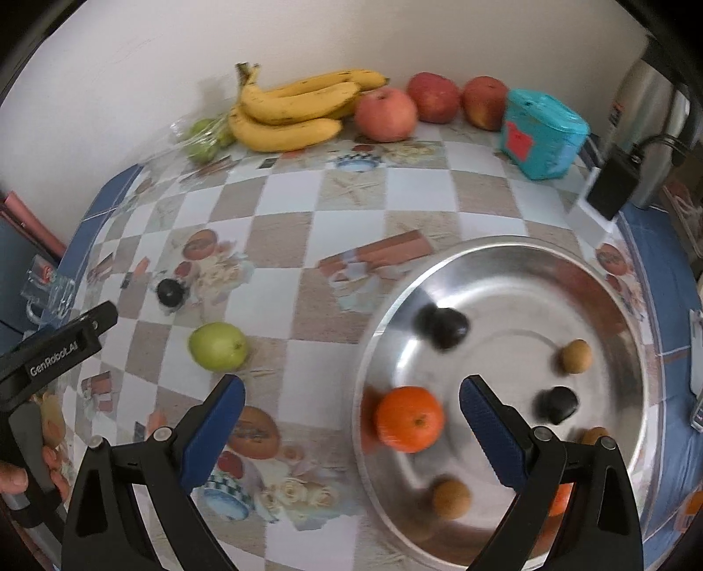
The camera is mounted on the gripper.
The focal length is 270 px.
- Quick one: depth of the point at column 507, row 313?
- around 17.7 centimetres
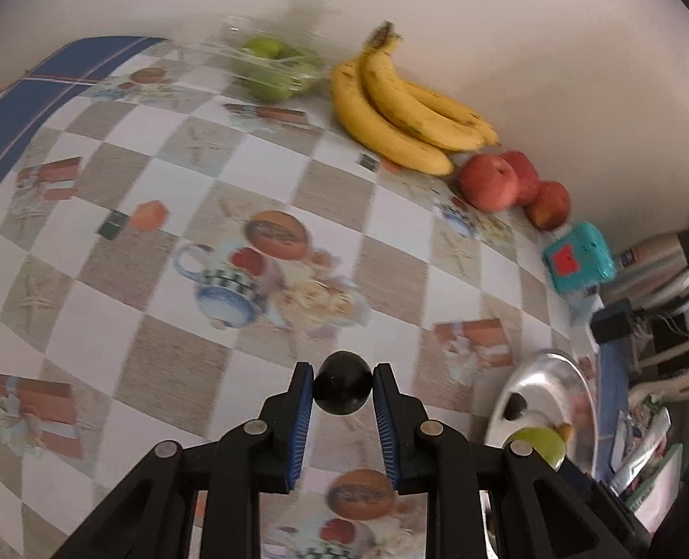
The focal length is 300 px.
- Quick one: depth of the point at column 159, row 454?
- around 5.8 centimetres
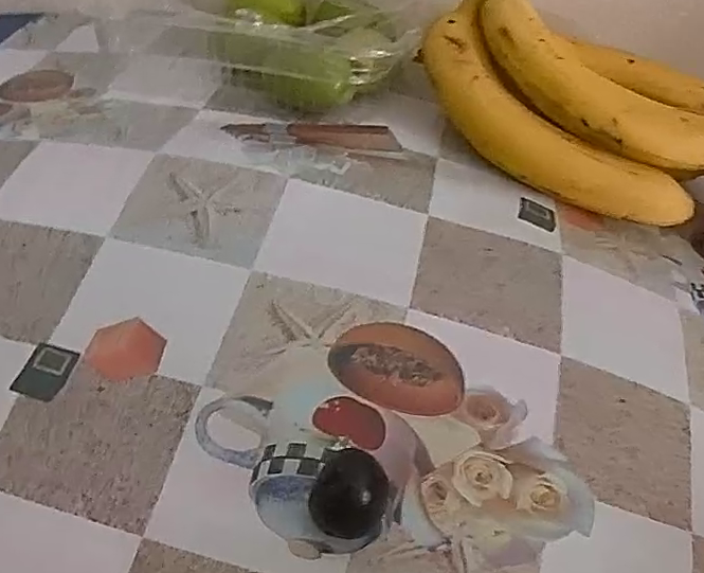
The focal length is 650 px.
- Quick one: depth of the point at column 581, row 17?
- around 40.7 centimetres
